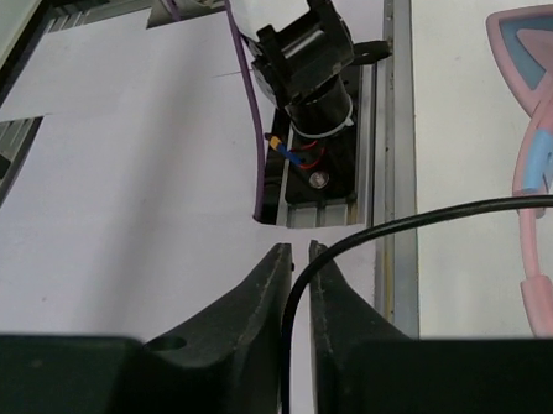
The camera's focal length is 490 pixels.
- Check if pixel <278, 147> is closer to camera than pixel <163, 19>. Return a boolean.
- true
- If I'm looking through this camera, how far away is pixel <484, 270>?
- about 36.4 cm
- What's the z-distance of pixel <340, 118> from the camera?
- about 46.5 cm
- In this picture, how far from the camera is pixel <53, 4>?
- about 91.7 cm
- Okay, how far behind pixel <501, 56> does pixel <443, 303> sit?
- about 18.6 cm
- Pixel <278, 147> from pixel <501, 56>, distance?
- about 31.0 cm
